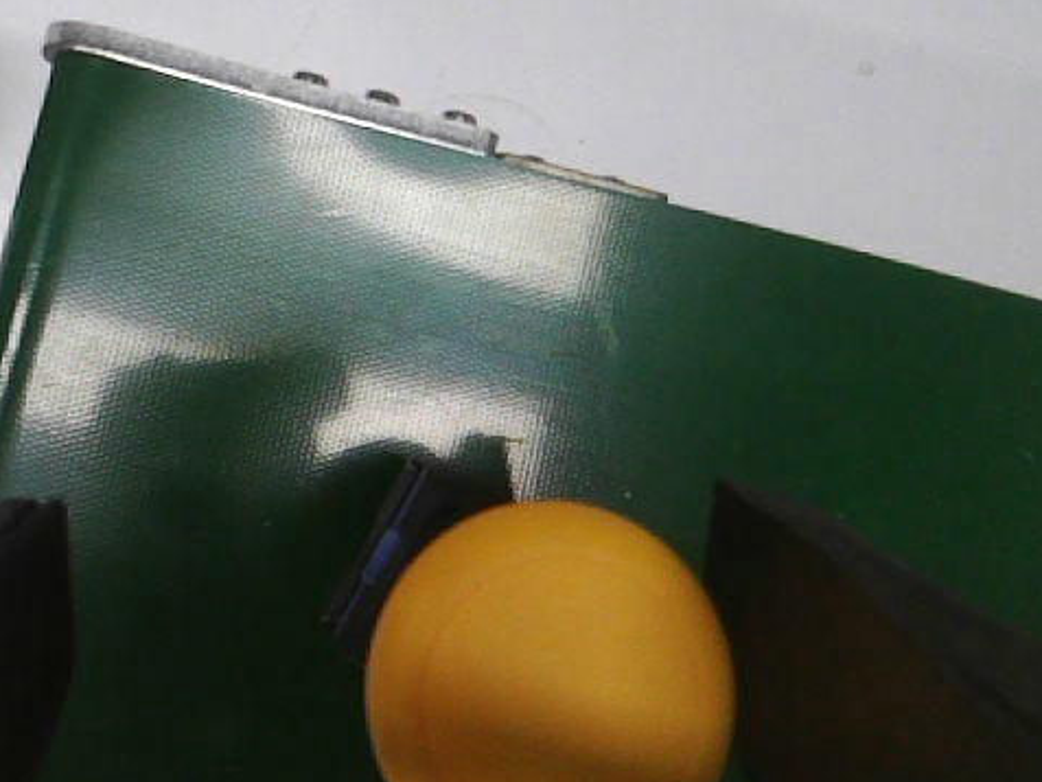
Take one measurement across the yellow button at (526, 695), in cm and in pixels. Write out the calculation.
Physical span ~ 3.6 cm
Edge pixels: (368, 695), (732, 695)
Apparent span = 732 - 368 = 364 px
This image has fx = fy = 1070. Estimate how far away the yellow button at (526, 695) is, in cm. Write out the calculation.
Depth = focal length * physical span / apparent span = 1070 * 3.6 / 364 = 10.6 cm
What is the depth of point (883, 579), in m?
0.090
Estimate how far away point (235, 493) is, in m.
0.181
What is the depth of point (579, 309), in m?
0.190
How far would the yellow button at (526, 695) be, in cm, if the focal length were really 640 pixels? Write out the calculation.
Depth = focal length * physical span / apparent span = 640 * 3.6 / 364 = 6.3 cm
